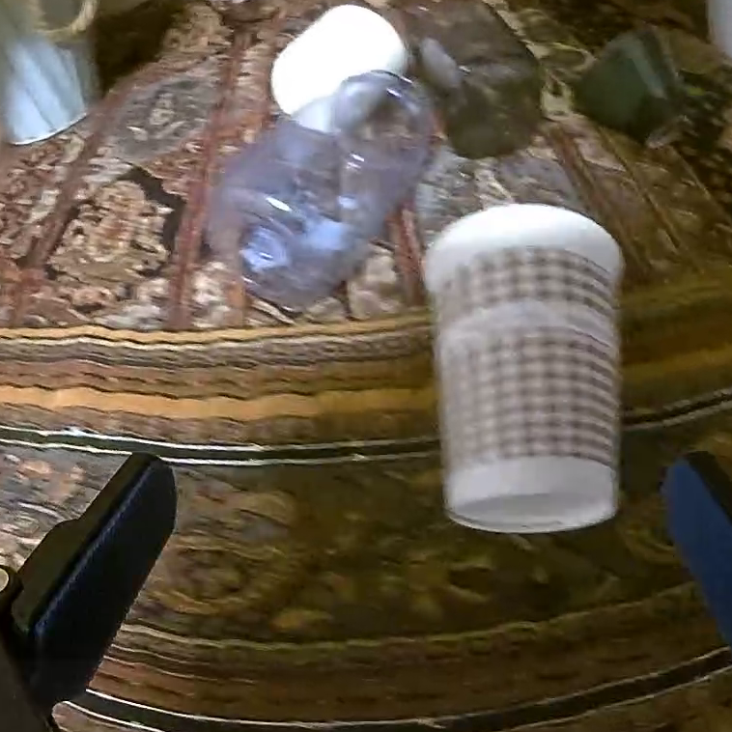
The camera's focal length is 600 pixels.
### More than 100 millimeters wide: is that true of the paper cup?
no

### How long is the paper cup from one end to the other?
about 106 millimeters

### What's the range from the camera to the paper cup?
about 175 millimeters

